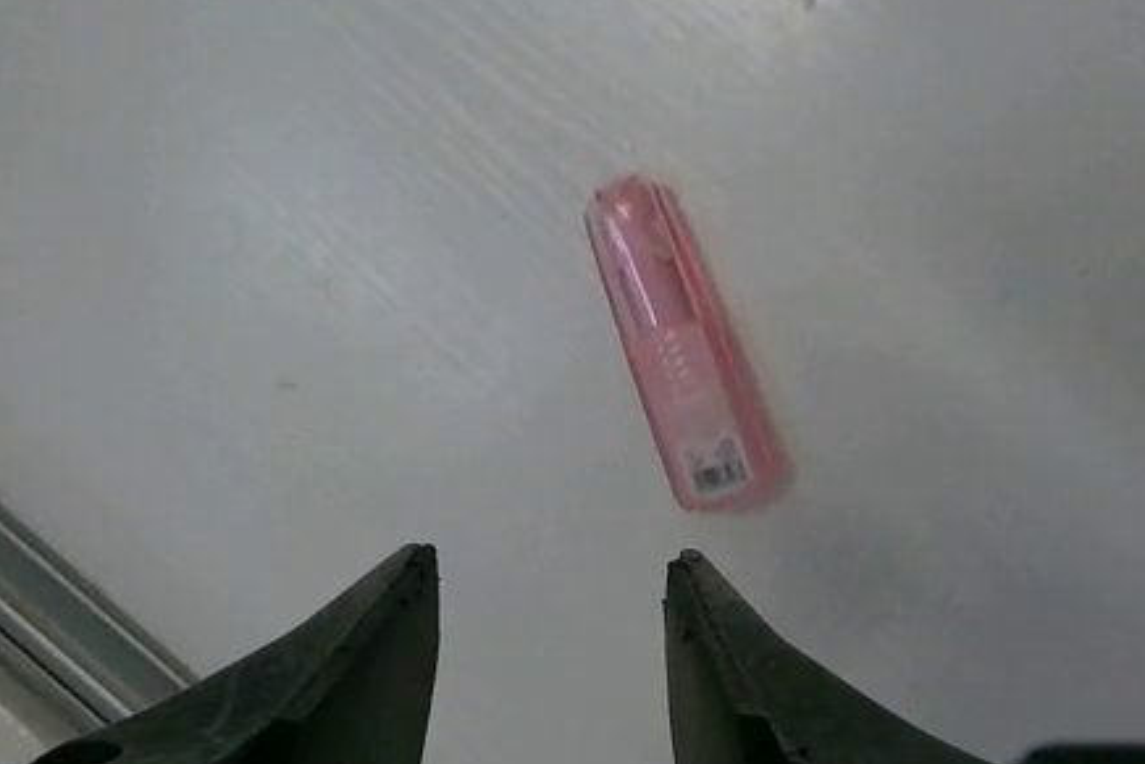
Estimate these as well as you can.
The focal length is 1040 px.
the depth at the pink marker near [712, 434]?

It's roughly 254 millimeters from the lens.

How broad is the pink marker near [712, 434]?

The pink marker near [712, 434]: about 25 millimeters.

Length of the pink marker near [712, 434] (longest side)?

It's about 86 millimeters long.

